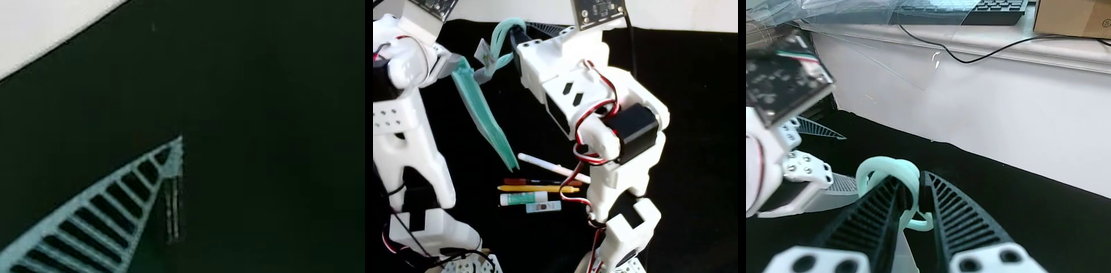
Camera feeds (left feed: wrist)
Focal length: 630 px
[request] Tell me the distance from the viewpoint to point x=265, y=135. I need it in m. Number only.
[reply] 0.380
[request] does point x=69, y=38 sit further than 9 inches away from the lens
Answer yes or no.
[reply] Yes.
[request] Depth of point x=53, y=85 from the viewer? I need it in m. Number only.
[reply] 0.475
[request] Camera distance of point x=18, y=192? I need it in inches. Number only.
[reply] 18.8
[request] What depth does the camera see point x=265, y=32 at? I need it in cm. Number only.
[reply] 39.0
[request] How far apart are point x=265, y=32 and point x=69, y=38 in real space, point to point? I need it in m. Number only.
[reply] 0.161
